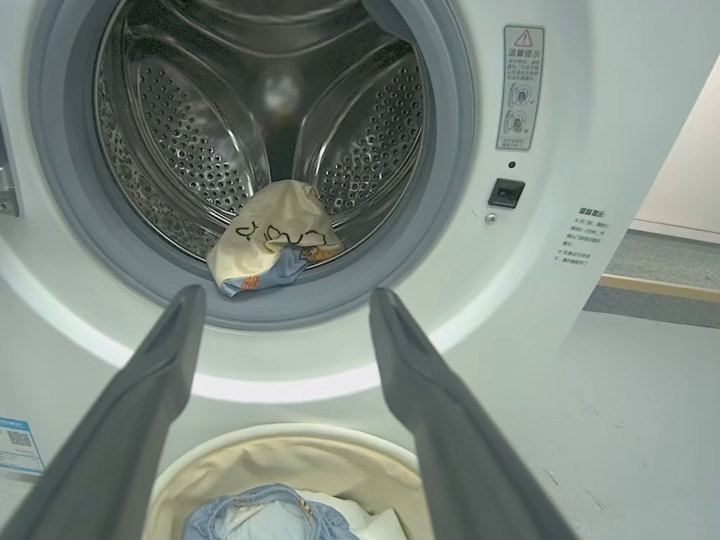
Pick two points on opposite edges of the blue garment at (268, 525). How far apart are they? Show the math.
Actual span ≈ 15.8 cm
Edge pixels: (184, 525), (347, 525)
Apparent span = 347 − 184 = 163 px
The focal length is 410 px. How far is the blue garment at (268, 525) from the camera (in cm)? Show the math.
Distance = focal length × actual span / apparent span = 410 × 15.8 / 163 = 39.7 cm
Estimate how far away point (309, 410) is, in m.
0.428
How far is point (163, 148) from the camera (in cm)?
69.3
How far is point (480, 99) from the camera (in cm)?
28.8
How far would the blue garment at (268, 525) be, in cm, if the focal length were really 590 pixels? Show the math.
Distance = focal length × actual span / apparent span = 590 × 15.8 / 163 = 57.2 cm
